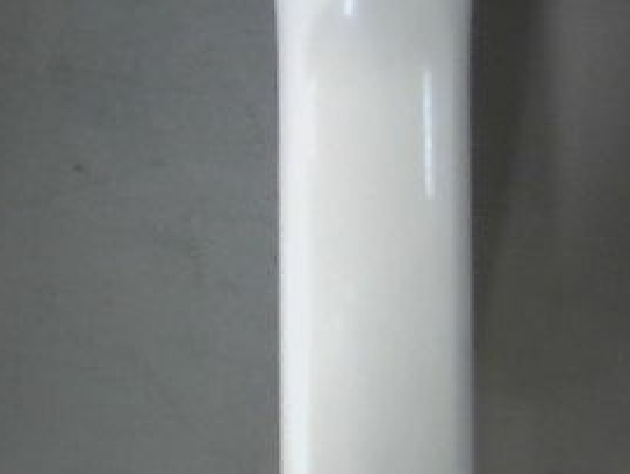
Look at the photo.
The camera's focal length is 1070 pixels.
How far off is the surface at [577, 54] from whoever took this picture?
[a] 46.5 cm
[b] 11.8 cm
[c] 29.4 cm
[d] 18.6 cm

[d] 18.6 cm

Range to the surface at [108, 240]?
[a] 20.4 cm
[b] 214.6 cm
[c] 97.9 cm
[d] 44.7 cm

[a] 20.4 cm

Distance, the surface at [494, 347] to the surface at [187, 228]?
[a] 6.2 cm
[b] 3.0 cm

[a] 6.2 cm

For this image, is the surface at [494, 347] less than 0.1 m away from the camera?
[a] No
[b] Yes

[a] No

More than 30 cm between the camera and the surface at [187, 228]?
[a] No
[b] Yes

[a] No

